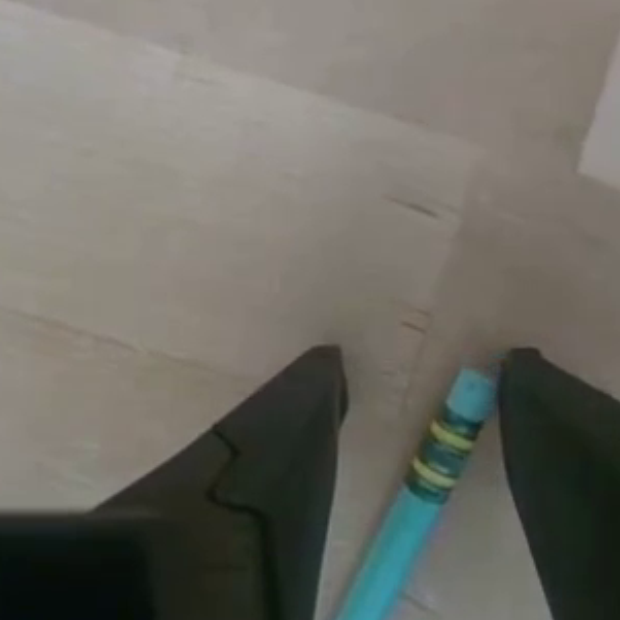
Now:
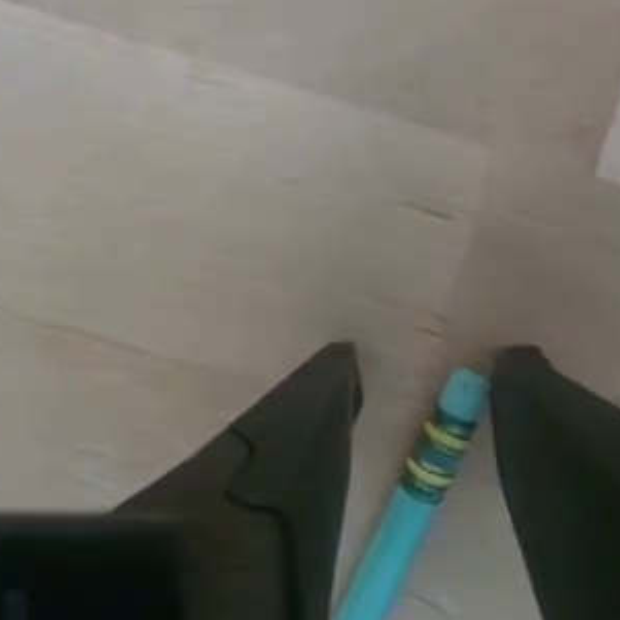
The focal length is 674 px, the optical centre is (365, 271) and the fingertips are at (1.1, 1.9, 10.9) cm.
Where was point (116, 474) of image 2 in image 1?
[102, 473]
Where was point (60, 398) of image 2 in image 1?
[47, 396]
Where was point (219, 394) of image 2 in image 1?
[208, 393]
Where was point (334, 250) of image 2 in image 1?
[324, 250]
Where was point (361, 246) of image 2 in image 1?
[350, 245]
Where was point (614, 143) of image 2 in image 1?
[596, 139]
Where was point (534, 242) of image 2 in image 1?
[521, 238]
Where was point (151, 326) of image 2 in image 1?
[141, 325]
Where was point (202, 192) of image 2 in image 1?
[194, 196]
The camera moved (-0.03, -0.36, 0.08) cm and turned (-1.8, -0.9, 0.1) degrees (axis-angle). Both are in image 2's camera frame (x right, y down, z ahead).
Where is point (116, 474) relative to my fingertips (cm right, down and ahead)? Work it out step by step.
Match in image 1: (102, 473)
Lens distortion: small
With the camera's turn undone = (102, 473) rotated by (1.8, 0.9, -0.1) degrees = (117, 449)
Shift in y = 449 - 474 = -25 px
Pixels from centre = 449 - 271 = 178 px
Depth = (focal length · move down - pixels from centre · move ahead) / shift = (674 · (-0.36) - 178 · 0.08) / (-25) = (-242.64 - 14.24) / (-25) = -256.88 / (-25) = 10.3 cm
Right of the camera = (x - centre x) · depth / focal length = (116 - 365) · 10.3 / 674 = -3.8 cm
Down from the camera = (y - centre y) · depth / focal length = (474 - 271) · 10.3 / 674 = 3.1 cm
Offset = (right, down, depth) - fingertips = (-3.8, 3.1, 10.3) - (1.1, 1.9, 10.9) = (-4.9, 1.2, -0.6) cm
If I closed now, would that point be between the fingertips? maybe
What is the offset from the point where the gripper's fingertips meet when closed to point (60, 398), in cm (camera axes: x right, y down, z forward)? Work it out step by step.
Match in image 1: (47, 396)
Lens distortion: small
With the camera's turn undone = (47, 396) rotated by (1.8, 0.9, -0.1) degrees = (62, 374)
Shift in y = 374 - 398 = -24 px
Pixels from centre = 374 - 271 = 103 px
Depth = (focal length · move down - pixels from centre · move ahead) / shift = (674 · (-0.36) - 103 · 0.08) / (-24) = (-242.64 - 8.24) / (-24) = -250.88 / (-24) = 10.5 cm
Right of the camera = (x - centre x) · depth / focal length = (60 - 365) · 10.5 / 674 = -4.8 cm
Down from the camera = (y - centre y) · depth / focal length = (398 - 271) · 10.5 / 674 = 2.0 cm
Offset = (right, down, depth) - fingertips = (-4.8, 2.0, 10.5) - (1.1, 1.9, 10.9) = (-5.9, 0.1, -0.4) cm
If I closed now, would that point be between the fingertips? no
